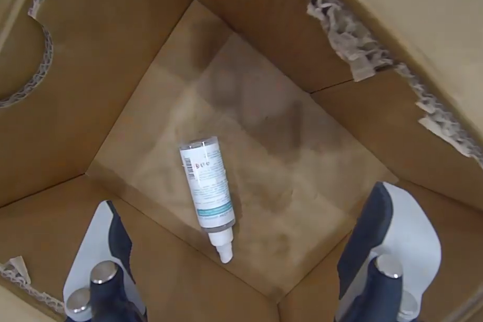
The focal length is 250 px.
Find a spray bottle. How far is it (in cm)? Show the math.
Position in the image: (206, 191)
Edges: (194, 206), (231, 197)
Size in pixels = √((231 - 194)² + (206 - 197)²) = 38 px
Real size ≈ 3.9 cm
Depth = focal length · real size / size in pixels = 250 · 3.9 / 38 = 25.7 cm
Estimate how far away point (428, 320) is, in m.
0.170
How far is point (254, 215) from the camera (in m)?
0.300
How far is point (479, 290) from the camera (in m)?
0.156
